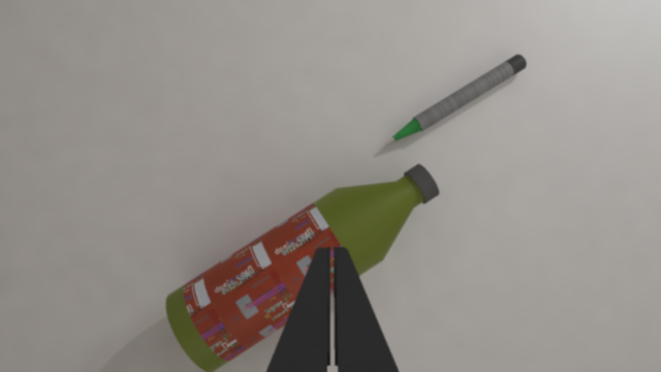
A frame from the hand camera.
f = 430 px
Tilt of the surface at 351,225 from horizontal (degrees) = 5
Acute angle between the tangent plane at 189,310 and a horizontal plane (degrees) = 26
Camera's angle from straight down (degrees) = 6
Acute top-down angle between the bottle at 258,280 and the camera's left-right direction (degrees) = 33
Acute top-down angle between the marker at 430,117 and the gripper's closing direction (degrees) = 31
